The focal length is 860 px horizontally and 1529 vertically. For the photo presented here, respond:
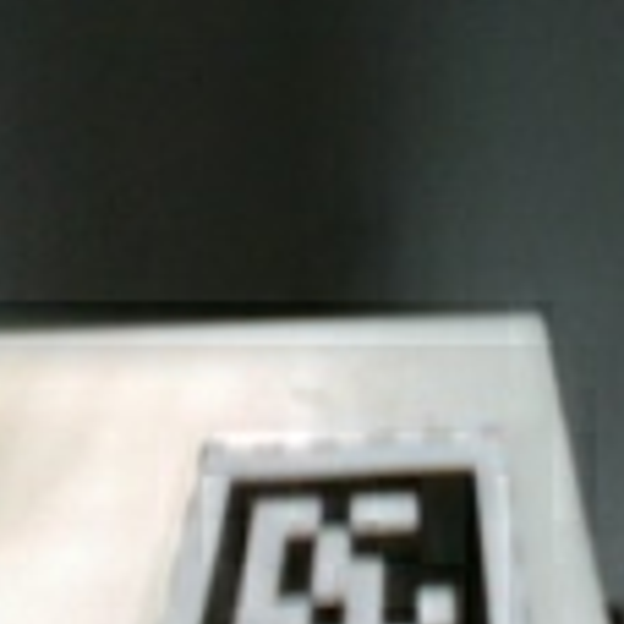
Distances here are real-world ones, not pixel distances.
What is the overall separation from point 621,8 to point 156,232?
0.075m

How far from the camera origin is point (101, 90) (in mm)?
135

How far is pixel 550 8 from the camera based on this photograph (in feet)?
0.418

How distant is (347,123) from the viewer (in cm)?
13.3

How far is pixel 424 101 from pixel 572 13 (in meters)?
0.024

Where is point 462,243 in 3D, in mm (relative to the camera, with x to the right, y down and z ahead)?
(24, -6, 136)

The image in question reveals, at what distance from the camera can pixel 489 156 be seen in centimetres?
13.3

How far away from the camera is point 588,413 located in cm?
14.2

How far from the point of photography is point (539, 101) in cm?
13.0

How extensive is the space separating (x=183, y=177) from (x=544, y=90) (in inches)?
2.23

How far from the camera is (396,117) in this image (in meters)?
0.133

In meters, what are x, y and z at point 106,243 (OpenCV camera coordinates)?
(-0.032, -0.006, 0.140)

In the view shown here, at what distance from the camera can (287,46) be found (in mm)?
131

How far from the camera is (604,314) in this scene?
138mm

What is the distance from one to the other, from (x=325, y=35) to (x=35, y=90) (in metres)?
0.043

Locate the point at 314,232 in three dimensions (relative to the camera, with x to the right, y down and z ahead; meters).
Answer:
(0.000, -0.007, 0.138)
